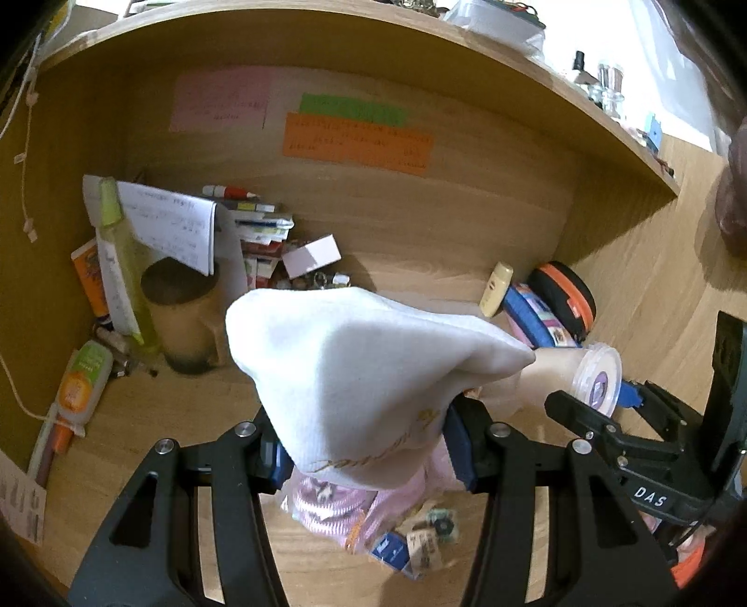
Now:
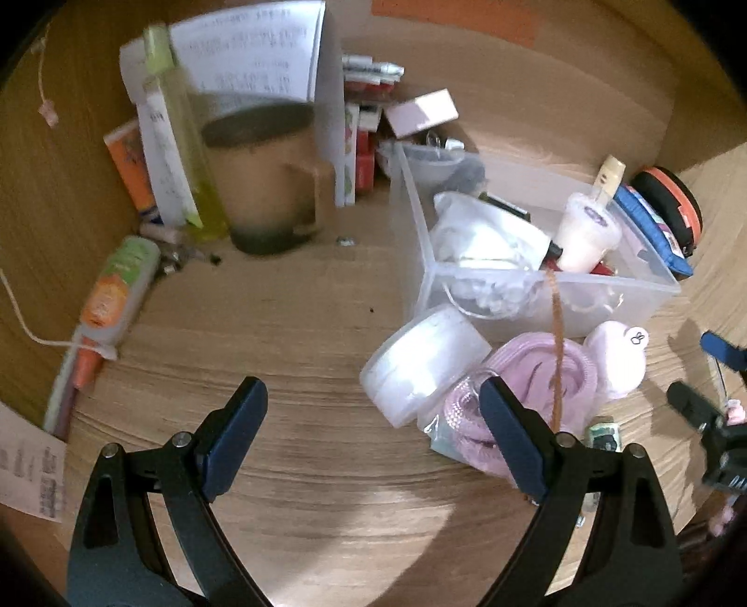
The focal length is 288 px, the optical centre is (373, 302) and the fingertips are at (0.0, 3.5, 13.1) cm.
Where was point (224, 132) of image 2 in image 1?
[156, 289]
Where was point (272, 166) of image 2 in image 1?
[188, 319]
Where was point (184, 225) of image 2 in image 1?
[130, 336]
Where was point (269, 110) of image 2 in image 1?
[186, 272]
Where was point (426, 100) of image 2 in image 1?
[314, 245]
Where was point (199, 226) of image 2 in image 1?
[141, 343]
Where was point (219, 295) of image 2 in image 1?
[157, 399]
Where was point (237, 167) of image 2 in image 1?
[165, 316]
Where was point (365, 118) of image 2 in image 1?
[262, 267]
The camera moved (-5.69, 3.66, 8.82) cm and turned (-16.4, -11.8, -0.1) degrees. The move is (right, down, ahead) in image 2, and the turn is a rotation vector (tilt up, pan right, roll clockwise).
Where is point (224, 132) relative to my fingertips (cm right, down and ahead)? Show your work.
Same point in image 1: (156, 289)
Lens distortion: too large to triangulate
Estimated depth ≈ 15.1 cm
Right of the camera ≈ -10.2 cm
Down from the camera ≈ -11.6 cm
From the fingertips = (right, down, depth) − fingertips = (-10.2, -11.6, 15.1) − (0.0, 3.5, 13.1) = (-10.2, -15.1, 2.0) cm
Would closing now pinch that exact spot? no
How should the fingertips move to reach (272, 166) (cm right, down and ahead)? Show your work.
Same point in image 1: (188, 319)
Lens distortion: too large to triangulate
Estimated depth ≈ 16.8 cm
Right of the camera ≈ -6.7 cm
Down from the camera ≈ -9.0 cm
From the fingertips = (right, down, depth) − fingertips = (-6.7, -9.0, 16.8) − (0.0, 3.5, 13.1) = (-6.7, -12.5, 3.7) cm
Would closing now pinch that exact spot? no
